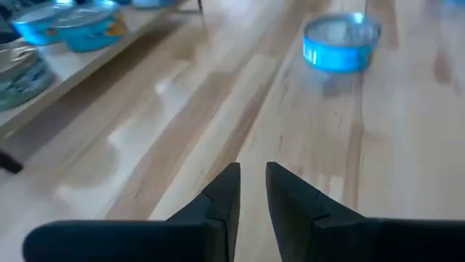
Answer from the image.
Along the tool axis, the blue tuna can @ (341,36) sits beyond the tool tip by 0.199 meters.
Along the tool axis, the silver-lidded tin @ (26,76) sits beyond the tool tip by 0.140 meters.
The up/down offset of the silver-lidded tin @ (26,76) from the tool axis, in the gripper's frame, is 0.030 meters up.
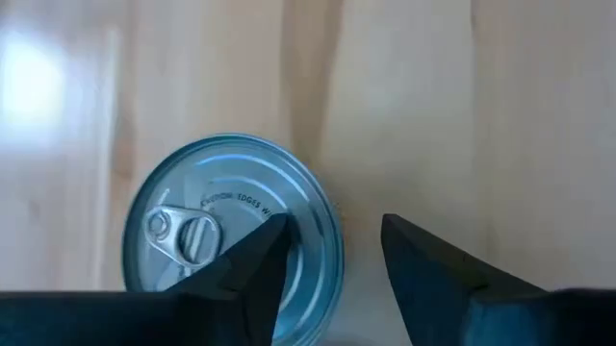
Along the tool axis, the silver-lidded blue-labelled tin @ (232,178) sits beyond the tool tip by 0.006 meters.
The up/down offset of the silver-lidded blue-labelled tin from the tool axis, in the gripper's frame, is 0.017 meters up.
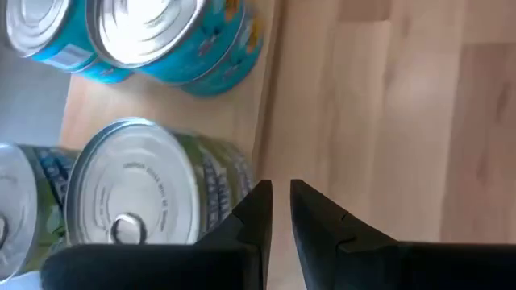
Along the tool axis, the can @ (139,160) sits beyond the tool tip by 0.018 meters.
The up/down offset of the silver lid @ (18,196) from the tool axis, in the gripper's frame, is 0.023 meters down.
